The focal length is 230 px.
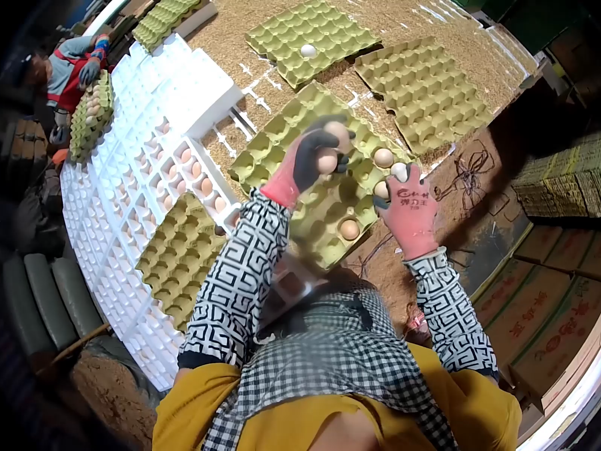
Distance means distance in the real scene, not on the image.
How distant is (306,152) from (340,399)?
0.295m

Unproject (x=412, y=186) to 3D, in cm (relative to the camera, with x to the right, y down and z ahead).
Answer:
(17.4, -6.2, 32.5)

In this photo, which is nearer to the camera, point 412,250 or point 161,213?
point 412,250

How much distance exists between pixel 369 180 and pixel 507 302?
49.27 inches

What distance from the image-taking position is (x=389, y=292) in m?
1.259

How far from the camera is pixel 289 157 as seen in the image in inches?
12.22

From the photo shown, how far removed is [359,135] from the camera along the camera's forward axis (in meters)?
0.431

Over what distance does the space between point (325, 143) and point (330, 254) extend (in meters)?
0.227

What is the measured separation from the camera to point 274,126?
1.461 feet

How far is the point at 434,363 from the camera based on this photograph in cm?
21.8

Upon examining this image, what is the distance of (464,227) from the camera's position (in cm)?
117.6

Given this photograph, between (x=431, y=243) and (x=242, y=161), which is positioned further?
(x=242, y=161)

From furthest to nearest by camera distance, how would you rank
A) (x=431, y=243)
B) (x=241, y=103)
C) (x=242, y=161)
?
(x=241, y=103), (x=242, y=161), (x=431, y=243)

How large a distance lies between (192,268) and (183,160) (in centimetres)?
26.6

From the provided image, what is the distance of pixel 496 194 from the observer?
1.117 metres

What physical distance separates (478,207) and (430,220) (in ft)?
4.097

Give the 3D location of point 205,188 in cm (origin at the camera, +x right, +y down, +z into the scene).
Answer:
(-22.6, -8.8, 51.2)

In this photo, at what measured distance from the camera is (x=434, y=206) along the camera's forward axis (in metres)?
0.322

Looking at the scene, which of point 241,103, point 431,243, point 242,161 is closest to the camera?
point 431,243

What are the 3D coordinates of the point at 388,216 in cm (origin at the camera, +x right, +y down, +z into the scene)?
(14.1, -1.5, 35.3)

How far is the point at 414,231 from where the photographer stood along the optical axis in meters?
0.315

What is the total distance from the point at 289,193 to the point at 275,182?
2.6cm
